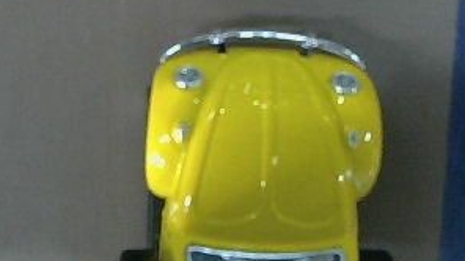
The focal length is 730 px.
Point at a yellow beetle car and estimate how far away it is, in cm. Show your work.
Location: (264, 117)
Endpoints: (161, 218), (355, 218)
Span in the image = 355 - 161 = 194 px
Actual span ≈ 3.7 cm
Depth = focal length * actual span / span in the image = 730 * 3.7 / 194 = 13.9 cm
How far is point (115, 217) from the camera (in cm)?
17.2
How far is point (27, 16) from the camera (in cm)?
16.3
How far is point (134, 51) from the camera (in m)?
0.17
